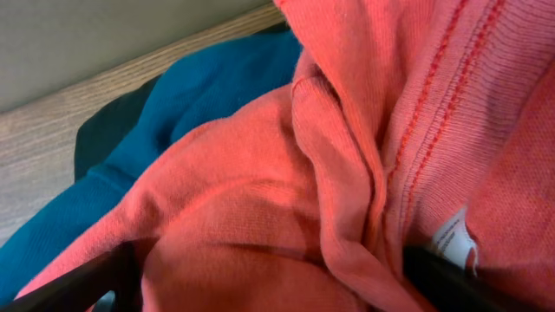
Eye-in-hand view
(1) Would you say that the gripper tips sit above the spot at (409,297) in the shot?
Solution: yes
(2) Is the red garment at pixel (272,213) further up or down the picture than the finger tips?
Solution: up
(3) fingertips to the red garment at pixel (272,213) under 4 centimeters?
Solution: yes
